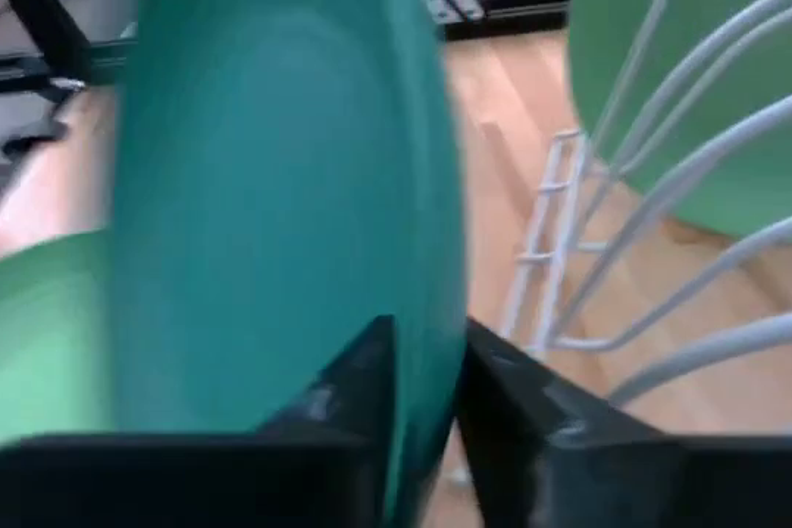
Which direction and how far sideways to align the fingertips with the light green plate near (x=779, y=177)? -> Right: 22.0 centimetres.
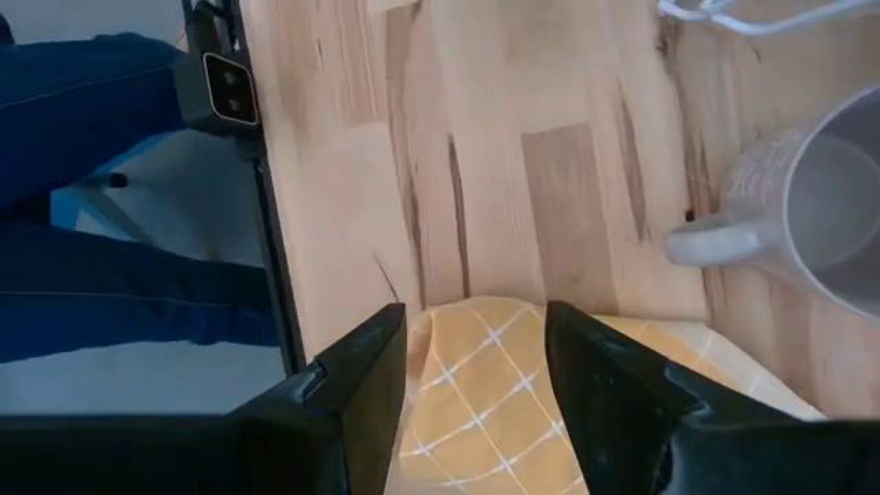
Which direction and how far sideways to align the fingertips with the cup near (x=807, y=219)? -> Right: 20.5 centimetres.
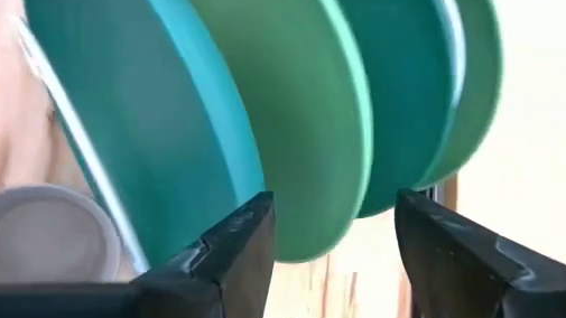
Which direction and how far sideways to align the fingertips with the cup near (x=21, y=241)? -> Left: 19.7 centimetres.
